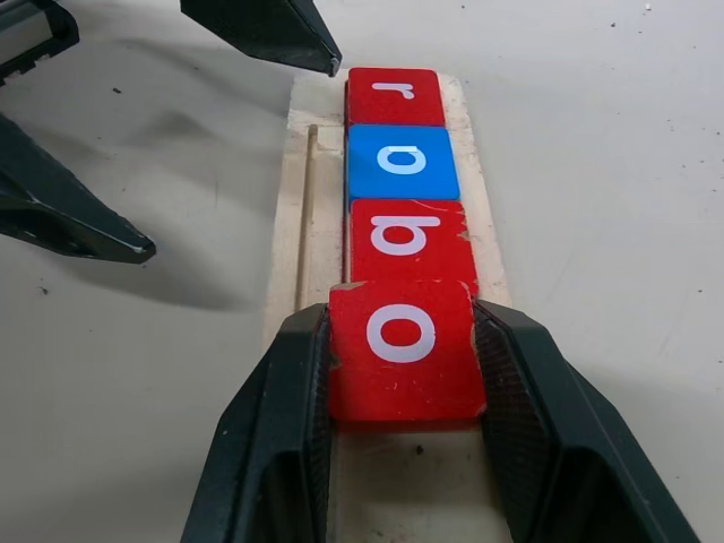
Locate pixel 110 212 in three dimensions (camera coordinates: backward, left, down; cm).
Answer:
(-8.3, 4.6, -1.1)

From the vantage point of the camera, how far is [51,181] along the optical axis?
78mm

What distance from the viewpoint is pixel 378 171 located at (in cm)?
12.5

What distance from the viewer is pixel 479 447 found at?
90 mm

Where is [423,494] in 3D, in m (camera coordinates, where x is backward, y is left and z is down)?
(-0.086, -0.013, 0.043)

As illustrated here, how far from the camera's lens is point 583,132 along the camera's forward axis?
154mm

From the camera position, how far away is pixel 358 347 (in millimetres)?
88

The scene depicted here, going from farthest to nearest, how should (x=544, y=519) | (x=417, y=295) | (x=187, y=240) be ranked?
(x=187, y=240) > (x=417, y=295) > (x=544, y=519)

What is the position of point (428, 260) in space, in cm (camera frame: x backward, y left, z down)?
(-10.5, -1.7, -0.3)

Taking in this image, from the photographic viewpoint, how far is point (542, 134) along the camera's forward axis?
0.153 m

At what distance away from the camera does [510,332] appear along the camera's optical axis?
0.257 feet

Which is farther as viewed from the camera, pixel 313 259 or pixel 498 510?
pixel 313 259

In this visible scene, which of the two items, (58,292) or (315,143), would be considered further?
(315,143)

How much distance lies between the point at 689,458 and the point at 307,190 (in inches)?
4.42

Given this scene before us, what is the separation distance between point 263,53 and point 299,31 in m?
0.013

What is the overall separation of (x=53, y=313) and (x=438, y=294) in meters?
0.092

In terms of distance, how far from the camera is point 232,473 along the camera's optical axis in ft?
0.187

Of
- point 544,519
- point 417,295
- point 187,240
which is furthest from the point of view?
point 187,240

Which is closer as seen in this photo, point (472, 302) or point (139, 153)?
point (472, 302)

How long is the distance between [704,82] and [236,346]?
0.666 feet

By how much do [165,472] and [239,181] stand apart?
8.2 centimetres

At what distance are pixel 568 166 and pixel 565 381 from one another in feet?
0.328

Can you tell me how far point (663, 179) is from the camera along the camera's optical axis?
143mm
